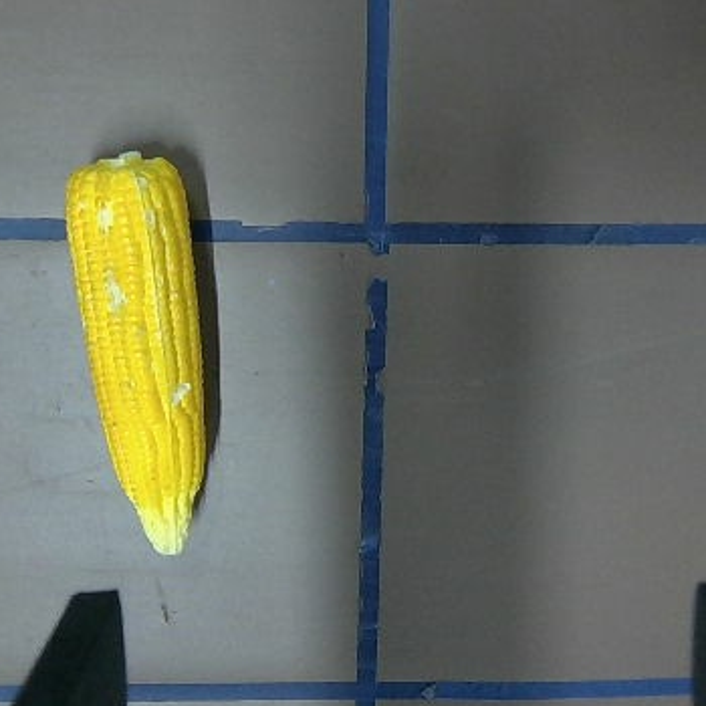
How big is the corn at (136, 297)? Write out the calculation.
Real size ≈ 18.2 cm
Endpoints: (119, 158), (168, 553)
Apparent size = √((168 − 119)² + (553 − 158)²) = 398 px
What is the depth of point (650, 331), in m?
0.449
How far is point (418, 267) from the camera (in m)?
0.439
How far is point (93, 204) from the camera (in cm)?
38.1
